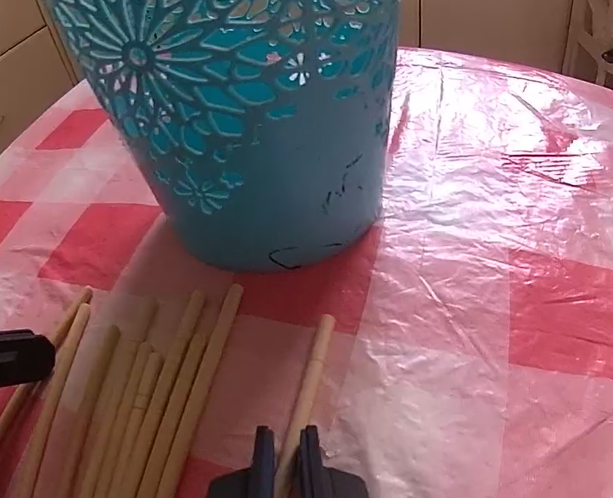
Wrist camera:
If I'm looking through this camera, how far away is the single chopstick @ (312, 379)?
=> 13.6 cm
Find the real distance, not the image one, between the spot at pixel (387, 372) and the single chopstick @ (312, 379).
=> 2.5 cm
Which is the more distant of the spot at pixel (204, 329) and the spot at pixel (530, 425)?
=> the spot at pixel (204, 329)
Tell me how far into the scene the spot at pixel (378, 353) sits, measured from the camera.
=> 14.1 cm
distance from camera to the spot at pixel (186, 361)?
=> 14.5 cm
